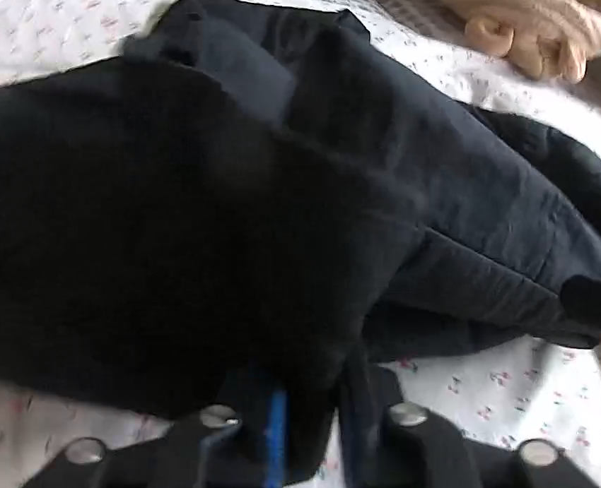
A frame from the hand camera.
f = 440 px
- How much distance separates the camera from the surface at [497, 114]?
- About 0.445 meters.
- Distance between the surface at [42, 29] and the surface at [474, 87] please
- About 0.528 meters.
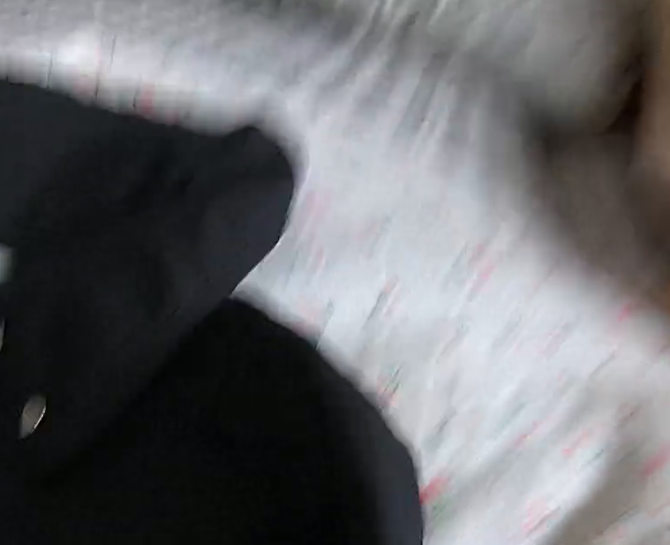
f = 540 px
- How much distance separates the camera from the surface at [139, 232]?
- About 0.201 meters.
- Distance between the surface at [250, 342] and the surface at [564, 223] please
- About 0.263 meters.
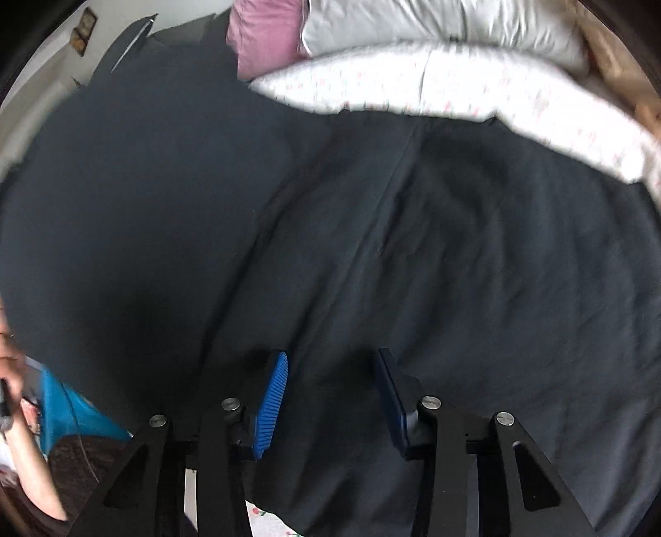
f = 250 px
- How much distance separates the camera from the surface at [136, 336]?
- About 0.114 meters.
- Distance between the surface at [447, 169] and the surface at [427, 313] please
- About 0.114 meters.
